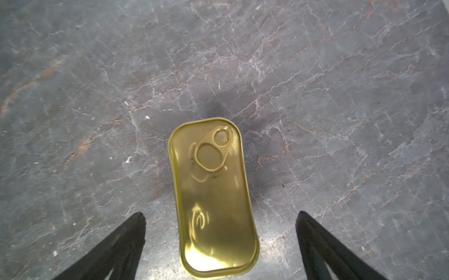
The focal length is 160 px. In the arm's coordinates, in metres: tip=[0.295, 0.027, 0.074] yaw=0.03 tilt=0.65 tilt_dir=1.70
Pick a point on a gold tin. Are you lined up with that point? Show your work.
Gold tin: pixel (219, 241)
Spot straight below the gripper: (220, 214)
Gap right in the picture ≈ -0.002 m
Gap up in the picture ≈ -0.018 m
Picture right, in the arm's axes = (cos(yaw), sin(yaw)) = (cos(0.03), sin(0.03)) = (1.000, 0.030)
Picture up, in the arm's axes = (-sin(yaw), cos(yaw)) = (-0.030, 1.000)
Move = gap right × picture right + gap up × picture up = -0.002 × (1.000, 0.030) + (-0.018) × (-0.030, 1.000) = (-0.001, -0.018) m
Target = tip + move = (0.295, 0.027) + (-0.001, -0.018) = (0.294, 0.009) m
Distance to move = √((-0.001)² + (-0.018)²) = 0.018 m
Lined up (within 0.02 m)? 0.018 < 0.02, so yes
